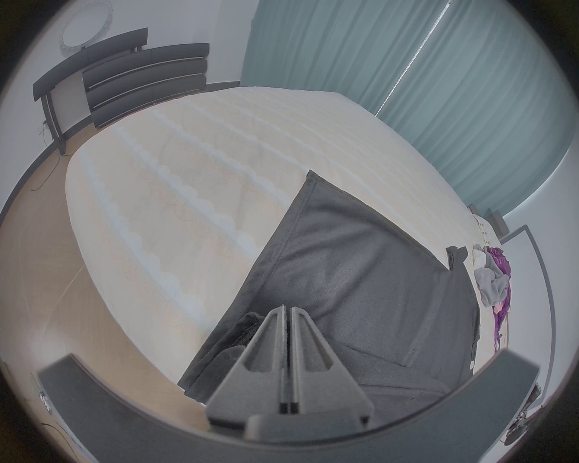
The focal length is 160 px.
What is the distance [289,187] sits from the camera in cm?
20.9

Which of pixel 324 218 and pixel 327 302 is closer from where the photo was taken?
pixel 327 302

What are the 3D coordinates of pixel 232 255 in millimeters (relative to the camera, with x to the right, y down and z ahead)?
(-53, 23, 143)

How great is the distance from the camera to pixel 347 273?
0.169 meters

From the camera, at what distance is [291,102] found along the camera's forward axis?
0.415m

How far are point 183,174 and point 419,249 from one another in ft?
1.324

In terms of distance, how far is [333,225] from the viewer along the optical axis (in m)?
0.197

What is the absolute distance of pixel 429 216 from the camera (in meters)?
0.348

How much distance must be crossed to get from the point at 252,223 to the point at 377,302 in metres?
0.174

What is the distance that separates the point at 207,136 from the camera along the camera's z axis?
21.5 centimetres

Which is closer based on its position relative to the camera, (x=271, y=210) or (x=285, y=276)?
(x=285, y=276)

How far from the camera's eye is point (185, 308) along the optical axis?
4.24 inches

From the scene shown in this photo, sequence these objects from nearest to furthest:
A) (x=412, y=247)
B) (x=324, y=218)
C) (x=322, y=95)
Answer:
(x=324, y=218) < (x=412, y=247) < (x=322, y=95)

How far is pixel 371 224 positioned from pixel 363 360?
0.601 feet

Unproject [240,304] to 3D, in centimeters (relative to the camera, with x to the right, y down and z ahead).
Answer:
(-4.1, 6.3, 12.3)

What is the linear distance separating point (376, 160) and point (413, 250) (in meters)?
0.273

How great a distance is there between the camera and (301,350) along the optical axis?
5.7 centimetres

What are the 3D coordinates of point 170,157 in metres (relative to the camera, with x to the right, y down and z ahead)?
(-0.163, -0.101, 0.171)

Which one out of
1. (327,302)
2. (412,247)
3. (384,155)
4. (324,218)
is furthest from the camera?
(384,155)

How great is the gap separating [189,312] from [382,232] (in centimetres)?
26.8

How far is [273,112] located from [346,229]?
1.108 feet

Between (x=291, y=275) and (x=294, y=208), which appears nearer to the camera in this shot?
(x=291, y=275)

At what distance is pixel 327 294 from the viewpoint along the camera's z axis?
0.491 ft
